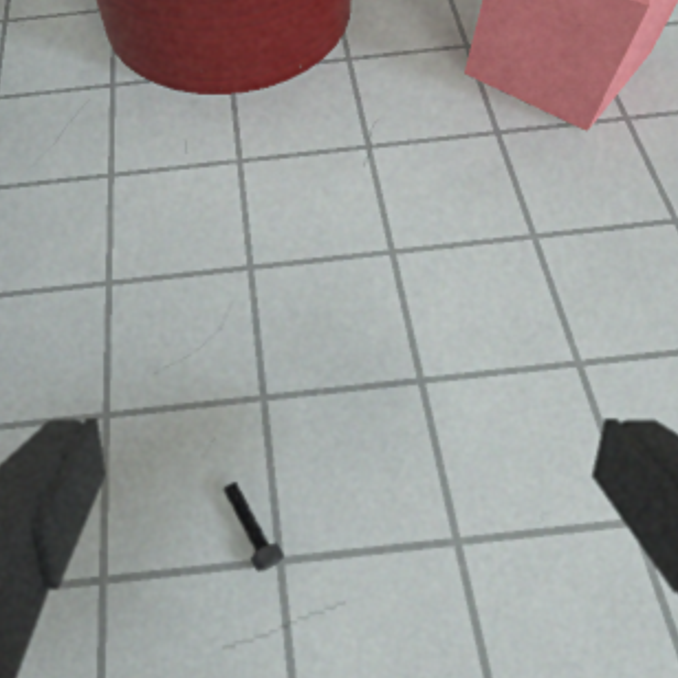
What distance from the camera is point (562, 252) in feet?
0.654

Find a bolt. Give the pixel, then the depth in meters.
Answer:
(254, 531), 0.152 meters

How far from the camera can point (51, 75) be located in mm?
228

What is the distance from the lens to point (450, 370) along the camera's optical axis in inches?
7.07

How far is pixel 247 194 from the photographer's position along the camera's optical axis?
0.206 metres

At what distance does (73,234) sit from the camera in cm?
19.6

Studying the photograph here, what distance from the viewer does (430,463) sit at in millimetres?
167

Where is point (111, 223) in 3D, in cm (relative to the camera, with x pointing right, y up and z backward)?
(-7.0, 3.5, -19.9)

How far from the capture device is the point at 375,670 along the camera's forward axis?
0.144 metres

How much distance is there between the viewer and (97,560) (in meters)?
0.152
